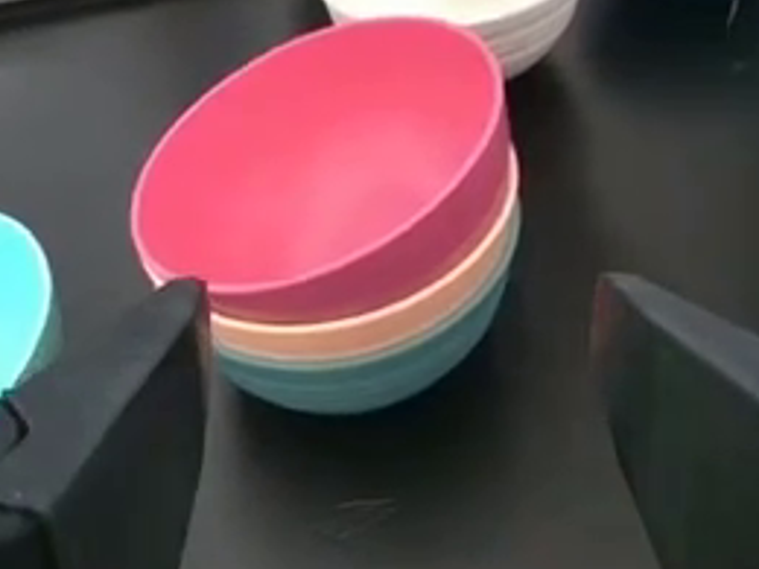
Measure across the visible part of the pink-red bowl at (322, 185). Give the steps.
Physical size ≈ 14.7 cm
Edges: (132, 213), (507, 138)
Size in pixels = √((507 - 132)² + (213 - 138)²) = 382 px
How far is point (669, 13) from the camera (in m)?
0.57
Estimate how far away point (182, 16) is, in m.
0.66
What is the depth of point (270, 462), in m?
0.39
